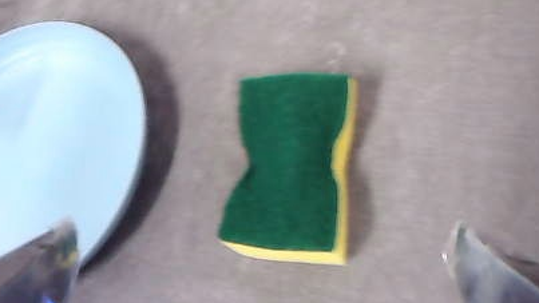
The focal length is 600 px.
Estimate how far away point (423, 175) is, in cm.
32.3
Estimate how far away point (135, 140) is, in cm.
38.6
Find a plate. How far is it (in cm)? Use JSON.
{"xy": [40, 151], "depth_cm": 42.5}
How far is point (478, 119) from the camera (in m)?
0.323
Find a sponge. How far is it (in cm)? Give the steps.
Position in the image: (288, 206)
Edge pixels: (282, 259), (293, 74)
Apparent span = sqrt((293 - 282)**2 + (259 - 74)**2) = 185 px
True span ~ 10.2 cm
Distance from the camera = focal length * true span / apparent span = 600 * 10.2 / 185 = 33.1 cm
